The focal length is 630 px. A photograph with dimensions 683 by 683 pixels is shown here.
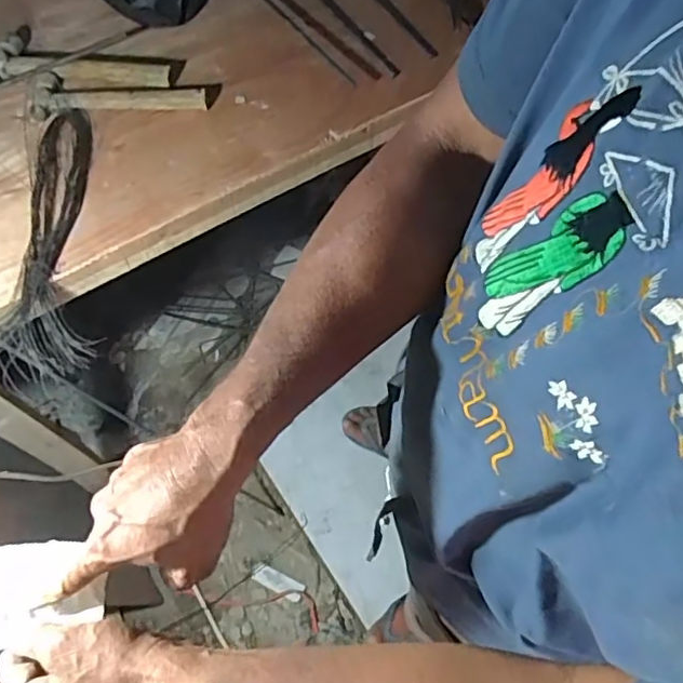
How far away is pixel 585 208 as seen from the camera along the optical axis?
0.255 metres

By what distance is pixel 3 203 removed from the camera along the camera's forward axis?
0.943m

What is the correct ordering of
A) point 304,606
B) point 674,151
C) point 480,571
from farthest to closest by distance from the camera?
point 304,606
point 480,571
point 674,151

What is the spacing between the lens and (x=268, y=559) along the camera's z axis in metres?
1.451

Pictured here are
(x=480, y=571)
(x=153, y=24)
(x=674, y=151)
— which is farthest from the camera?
(x=153, y=24)

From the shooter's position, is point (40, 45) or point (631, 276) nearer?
point (631, 276)

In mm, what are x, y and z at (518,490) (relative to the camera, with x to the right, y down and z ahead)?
(95, 80, 340)

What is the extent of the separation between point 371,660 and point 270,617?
108.2cm

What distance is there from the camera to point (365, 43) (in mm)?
1066

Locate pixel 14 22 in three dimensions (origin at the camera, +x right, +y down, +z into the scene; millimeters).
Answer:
(-619, -605, 1179)

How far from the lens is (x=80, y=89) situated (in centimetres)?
102.5

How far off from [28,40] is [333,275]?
3.350 ft

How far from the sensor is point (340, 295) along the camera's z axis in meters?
0.390

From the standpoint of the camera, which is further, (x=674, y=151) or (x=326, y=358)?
(x=326, y=358)

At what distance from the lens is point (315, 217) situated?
1.789 metres

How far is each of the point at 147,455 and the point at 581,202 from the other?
0.309 meters

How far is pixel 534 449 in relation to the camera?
32.4cm

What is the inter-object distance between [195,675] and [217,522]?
9.2 centimetres

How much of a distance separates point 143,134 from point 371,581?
102.2 cm

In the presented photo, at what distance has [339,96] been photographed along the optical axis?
3.340 feet

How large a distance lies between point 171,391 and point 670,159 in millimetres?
1526

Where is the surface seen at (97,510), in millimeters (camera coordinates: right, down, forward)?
(-160, 111, 413)

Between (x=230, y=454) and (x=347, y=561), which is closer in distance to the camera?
(x=230, y=454)
